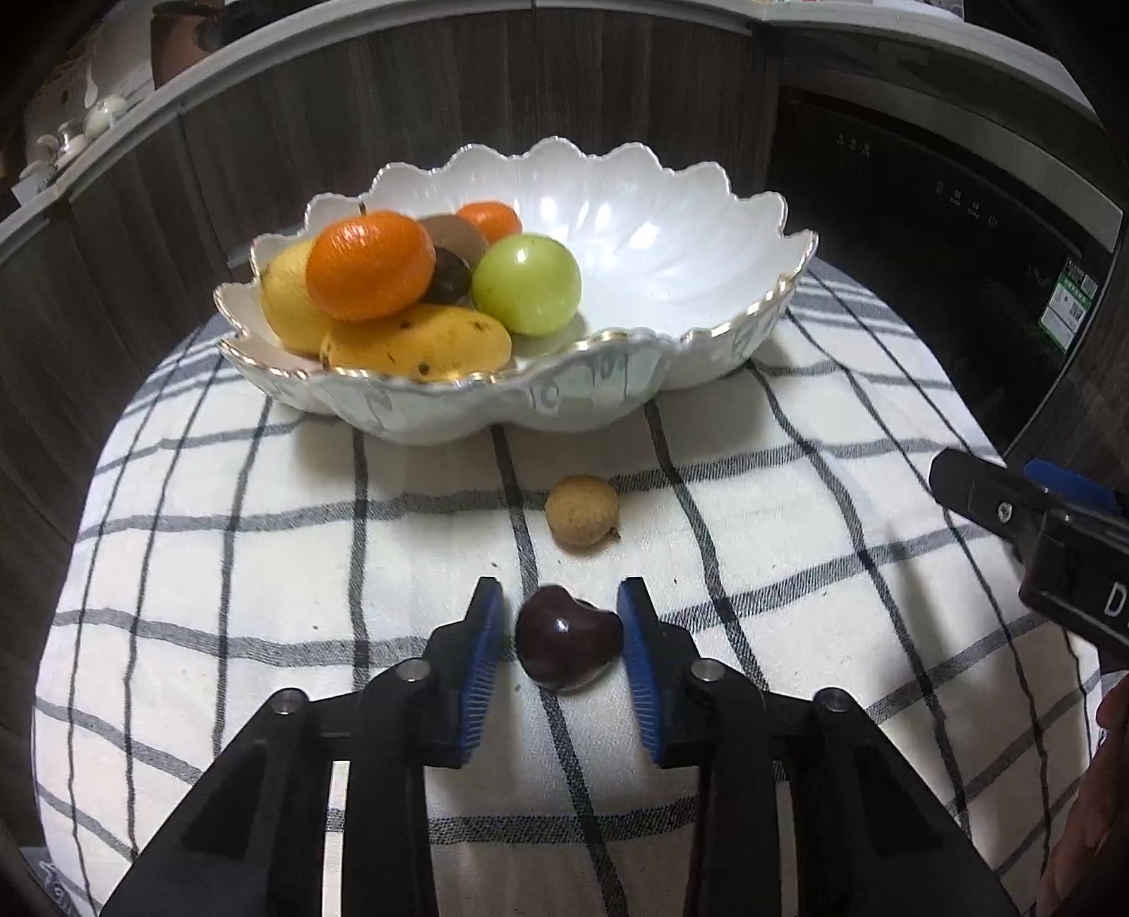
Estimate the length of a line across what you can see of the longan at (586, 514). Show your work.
Actual span ≈ 2.3 cm
Edges: (544, 514), (619, 514)
Span in pixels = 619 − 544 = 75 px
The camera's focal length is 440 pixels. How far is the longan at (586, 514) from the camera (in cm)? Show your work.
Distance = focal length × actual span ÷ span in pixels = 440 × 2.3 ÷ 75 = 13.5 cm
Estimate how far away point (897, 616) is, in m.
0.115
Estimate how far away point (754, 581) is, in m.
0.131
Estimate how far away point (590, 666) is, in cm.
10.4
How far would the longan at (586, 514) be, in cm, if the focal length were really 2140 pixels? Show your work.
Distance = focal length × actual span ÷ span in pixels = 2140 × 2.3 ÷ 75 = 65.6 cm
